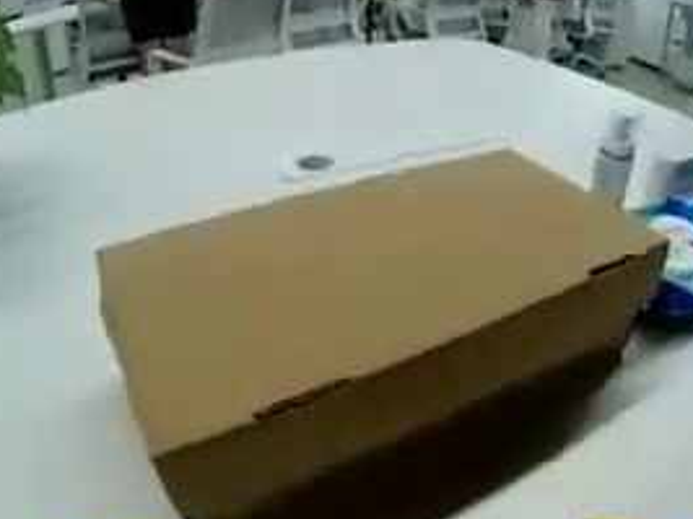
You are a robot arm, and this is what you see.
the box physical width = 18 centimetres
camera-to-small bottle distance = 43 centimetres
the small bottle near (611, 167) ↔ the box near (312, 336) distance = 33 centimetres
